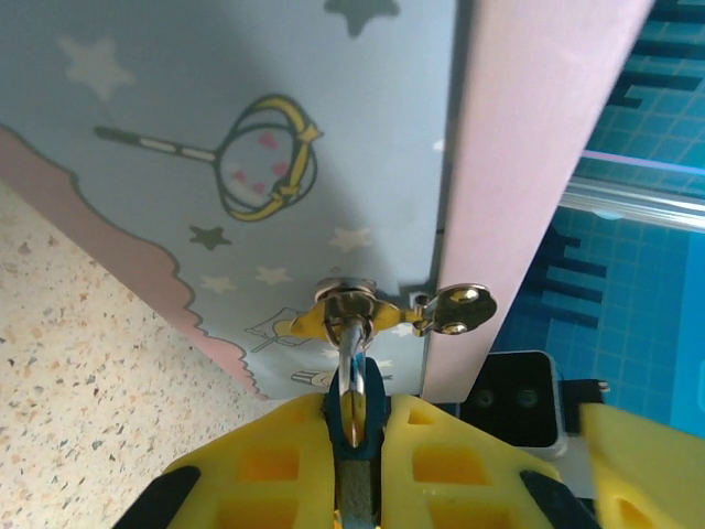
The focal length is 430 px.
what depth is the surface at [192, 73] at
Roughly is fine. 4 cm
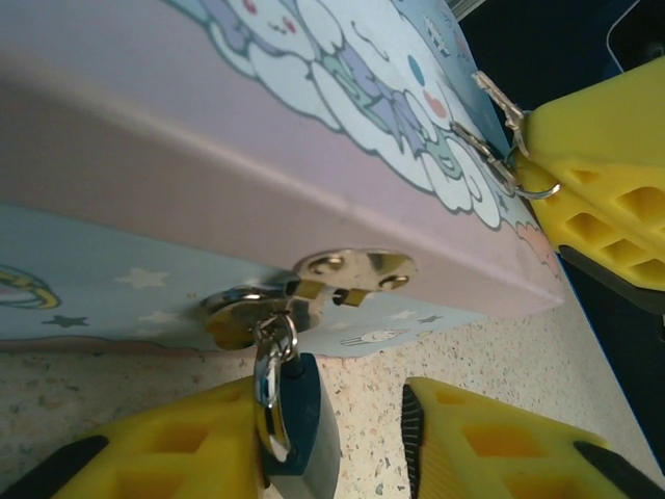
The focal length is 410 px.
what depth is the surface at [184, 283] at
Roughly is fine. 6 cm
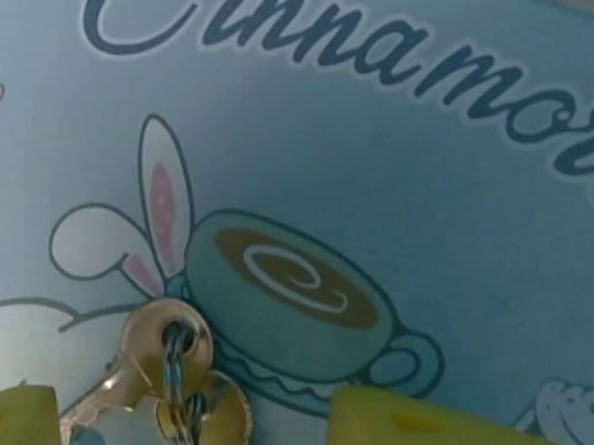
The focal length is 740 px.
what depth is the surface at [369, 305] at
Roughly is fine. 10 cm
